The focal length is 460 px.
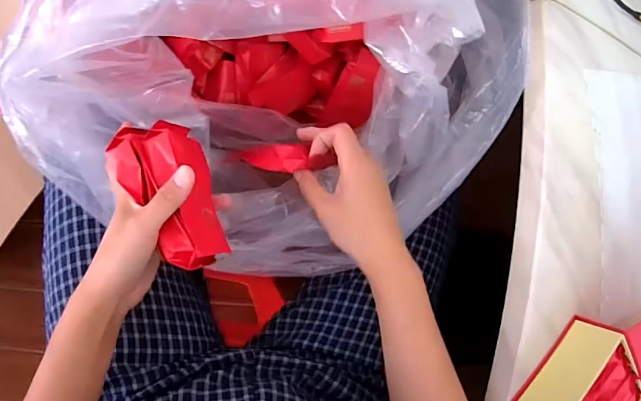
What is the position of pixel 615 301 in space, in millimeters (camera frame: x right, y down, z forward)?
(326, 100, 413)

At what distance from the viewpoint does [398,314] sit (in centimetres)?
36.0

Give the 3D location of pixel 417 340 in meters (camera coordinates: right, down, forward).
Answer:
(0.081, 0.113, 0.356)

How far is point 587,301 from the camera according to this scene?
39.5 centimetres

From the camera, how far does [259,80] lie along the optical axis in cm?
51.0

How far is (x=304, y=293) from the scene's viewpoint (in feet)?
1.766

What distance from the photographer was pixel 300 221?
441 millimetres

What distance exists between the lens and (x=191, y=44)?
445 millimetres

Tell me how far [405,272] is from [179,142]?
0.689 feet

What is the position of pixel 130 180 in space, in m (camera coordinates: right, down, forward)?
(-0.145, -0.018, 0.327)

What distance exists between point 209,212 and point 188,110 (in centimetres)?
11.7

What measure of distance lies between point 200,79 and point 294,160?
0.631ft

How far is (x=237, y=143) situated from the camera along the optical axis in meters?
0.524

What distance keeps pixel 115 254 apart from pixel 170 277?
15.5cm

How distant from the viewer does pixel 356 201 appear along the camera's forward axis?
363mm

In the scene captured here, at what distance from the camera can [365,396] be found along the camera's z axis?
0.440m
